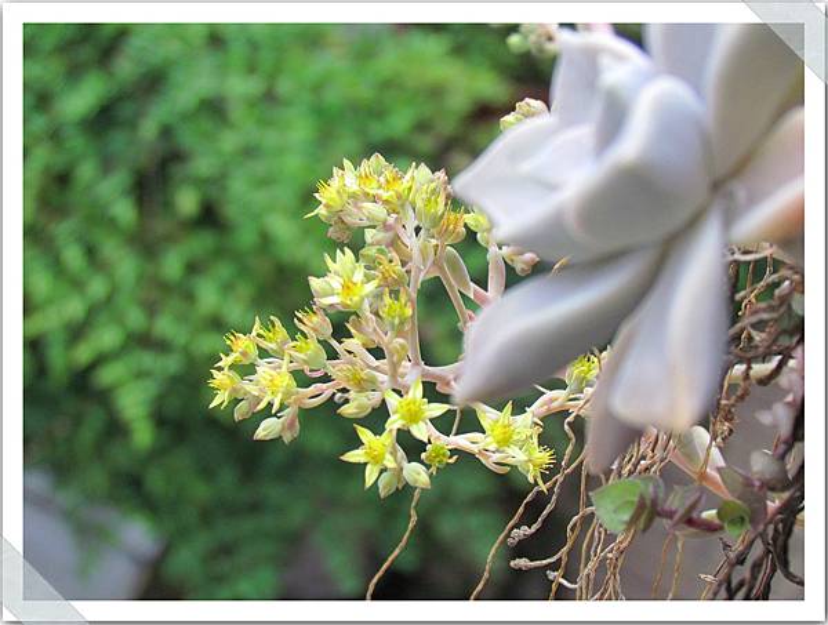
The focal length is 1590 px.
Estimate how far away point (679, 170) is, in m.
0.26
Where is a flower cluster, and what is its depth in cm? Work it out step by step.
Location: (384, 334)
Opposite edges: (376, 155), (392, 491)
Apparent span = √((392 − 376)² + (491 − 155)²) = 336 px
Actual span ≈ 7.4 cm
Distance = focal length × actual span ÷ apparent span = 1590 × 7.4 ÷ 336 = 35.0 cm
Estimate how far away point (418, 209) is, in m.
0.35
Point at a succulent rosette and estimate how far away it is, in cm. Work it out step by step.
Location: (636, 218)
Opposite edges: (591, 467), (723, 28)
Apparent span = √((723 − 591)² + (467 − 28)²) = 458 px
Actual span ≈ 7.6 cm
Distance = focal length × actual span ÷ apparent span = 1590 × 7.6 ÷ 458 = 26.4 cm
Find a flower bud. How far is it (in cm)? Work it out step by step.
Location: (523, 112)
Opposite edges: (500, 124), (543, 102)
Apparent span = √((543 − 500)² + (124 − 102)²) = 48 px
Actual span ≈ 1.1 cm
Distance = focal length × actual span ÷ apparent span = 1590 × 1.1 ÷ 48 = 36.4 cm
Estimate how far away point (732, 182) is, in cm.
26.6
